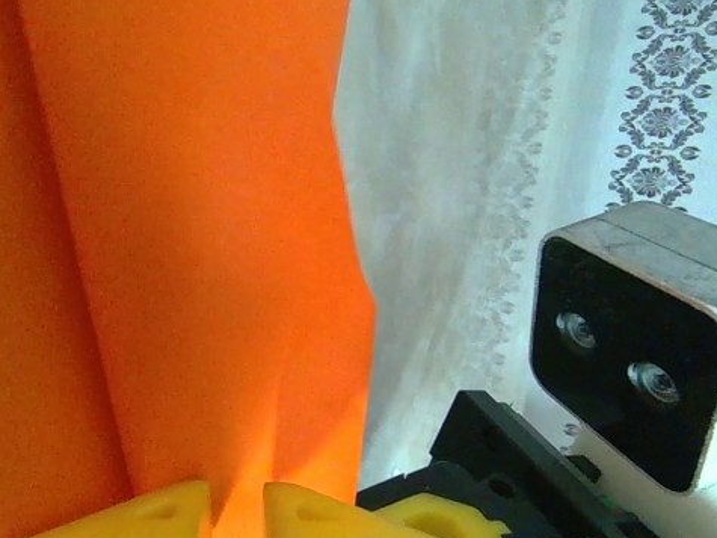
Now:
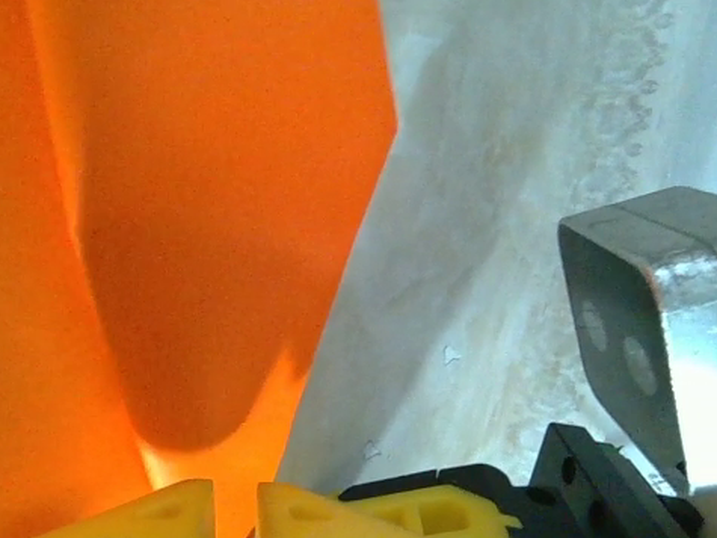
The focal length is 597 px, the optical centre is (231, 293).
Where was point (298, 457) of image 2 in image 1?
out of view
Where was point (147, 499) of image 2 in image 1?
on the gripper
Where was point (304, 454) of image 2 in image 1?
out of view
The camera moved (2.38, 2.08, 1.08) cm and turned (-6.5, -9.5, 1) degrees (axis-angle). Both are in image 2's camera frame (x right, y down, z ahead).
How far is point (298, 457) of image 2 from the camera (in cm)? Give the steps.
Same point in image 1: out of view, so can't triangulate
Estimated depth ≈ 14.3 cm
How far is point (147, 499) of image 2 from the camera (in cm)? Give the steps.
Same point in image 1: it moves with the camera, so can't triangulate
Estimated depth ≈ 8.2 cm
